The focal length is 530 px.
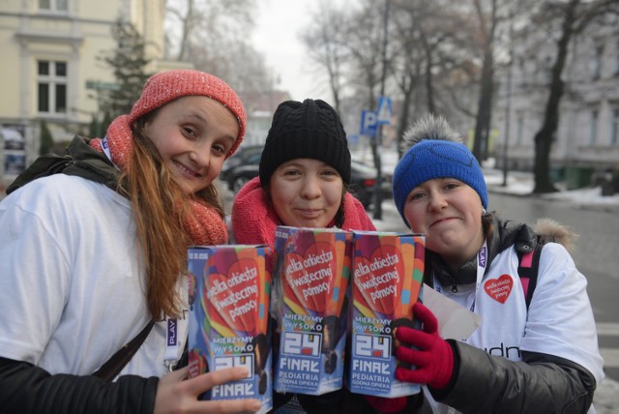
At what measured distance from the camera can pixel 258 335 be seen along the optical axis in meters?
1.26

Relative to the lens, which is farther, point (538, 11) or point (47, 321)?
point (538, 11)

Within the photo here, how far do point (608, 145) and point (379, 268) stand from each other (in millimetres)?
39101

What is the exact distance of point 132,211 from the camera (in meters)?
1.50

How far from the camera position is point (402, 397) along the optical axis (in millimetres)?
1421

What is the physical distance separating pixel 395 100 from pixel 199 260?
4014 cm

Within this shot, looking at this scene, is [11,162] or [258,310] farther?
[11,162]

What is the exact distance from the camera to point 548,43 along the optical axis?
75.6 feet

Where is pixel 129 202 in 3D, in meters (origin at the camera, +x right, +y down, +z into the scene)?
(-0.52, -0.01, 1.51)

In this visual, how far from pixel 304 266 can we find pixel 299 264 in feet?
0.04

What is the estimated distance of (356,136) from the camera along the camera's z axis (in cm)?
3403

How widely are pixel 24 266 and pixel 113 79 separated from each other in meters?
22.1

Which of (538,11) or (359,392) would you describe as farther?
(538,11)

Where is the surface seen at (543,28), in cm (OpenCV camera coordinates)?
(942, -720, 2119)

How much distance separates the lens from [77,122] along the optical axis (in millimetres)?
21375

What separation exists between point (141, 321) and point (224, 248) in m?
0.46

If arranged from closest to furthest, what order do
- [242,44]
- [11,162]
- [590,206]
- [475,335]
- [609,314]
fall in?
[475,335], [609,314], [11,162], [590,206], [242,44]

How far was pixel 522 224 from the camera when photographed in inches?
78.7

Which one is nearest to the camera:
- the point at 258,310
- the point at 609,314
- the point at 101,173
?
the point at 258,310

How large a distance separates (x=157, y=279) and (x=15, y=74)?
2335cm

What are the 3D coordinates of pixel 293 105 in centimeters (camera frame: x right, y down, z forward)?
(-6, -40, 210)

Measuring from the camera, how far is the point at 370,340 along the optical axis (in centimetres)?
130

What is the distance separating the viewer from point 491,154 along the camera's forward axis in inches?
2154
